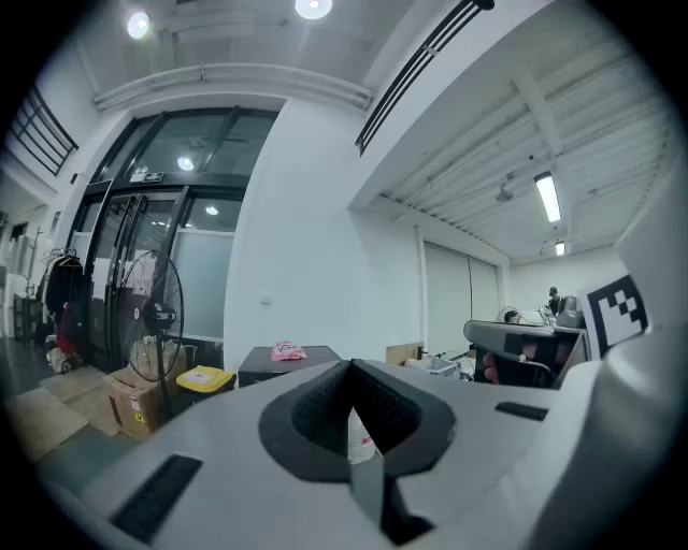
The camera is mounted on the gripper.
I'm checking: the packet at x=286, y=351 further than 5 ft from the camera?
No
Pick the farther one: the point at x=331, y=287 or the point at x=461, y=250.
The point at x=461, y=250.
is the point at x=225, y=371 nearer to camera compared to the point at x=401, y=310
Yes
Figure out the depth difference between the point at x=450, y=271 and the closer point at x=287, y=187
Roughly 3.3 ft farther from the camera.
